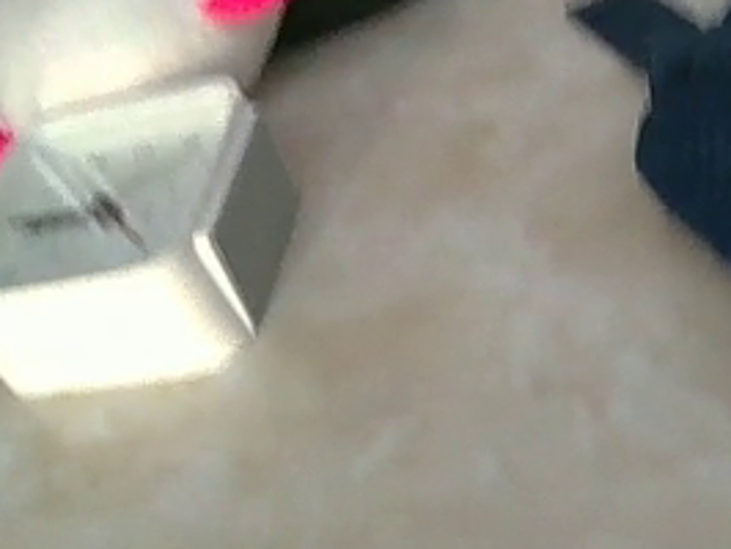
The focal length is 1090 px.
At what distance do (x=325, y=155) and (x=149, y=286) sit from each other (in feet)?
0.32

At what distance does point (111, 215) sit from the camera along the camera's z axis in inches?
12.46

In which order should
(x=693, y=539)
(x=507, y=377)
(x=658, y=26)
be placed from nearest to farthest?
1. (x=693, y=539)
2. (x=507, y=377)
3. (x=658, y=26)

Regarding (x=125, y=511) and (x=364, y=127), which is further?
(x=364, y=127)

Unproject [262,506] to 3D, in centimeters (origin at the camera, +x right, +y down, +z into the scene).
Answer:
(-2.4, 5.6, 26.3)

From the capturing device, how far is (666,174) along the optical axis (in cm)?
26.5

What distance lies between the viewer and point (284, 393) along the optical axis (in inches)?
11.36

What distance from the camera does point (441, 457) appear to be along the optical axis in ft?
0.83

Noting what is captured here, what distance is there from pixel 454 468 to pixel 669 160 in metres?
0.09

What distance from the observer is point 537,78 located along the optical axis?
0.36m

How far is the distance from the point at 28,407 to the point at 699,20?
0.24m

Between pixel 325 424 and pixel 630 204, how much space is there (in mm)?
102

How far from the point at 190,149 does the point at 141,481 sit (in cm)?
10.0

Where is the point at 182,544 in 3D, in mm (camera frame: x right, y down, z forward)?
(-43, 65, 263)

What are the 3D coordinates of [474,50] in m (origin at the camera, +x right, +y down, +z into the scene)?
(0.039, -0.079, 0.383)

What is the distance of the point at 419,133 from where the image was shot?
358 mm

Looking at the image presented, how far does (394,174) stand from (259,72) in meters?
0.07

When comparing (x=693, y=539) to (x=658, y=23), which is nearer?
(x=693, y=539)

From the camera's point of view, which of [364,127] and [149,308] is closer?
[149,308]

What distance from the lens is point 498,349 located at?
0.891 ft

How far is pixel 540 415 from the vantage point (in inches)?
9.88

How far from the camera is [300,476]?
0.869ft

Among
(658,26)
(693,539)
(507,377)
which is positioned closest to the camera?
(693,539)
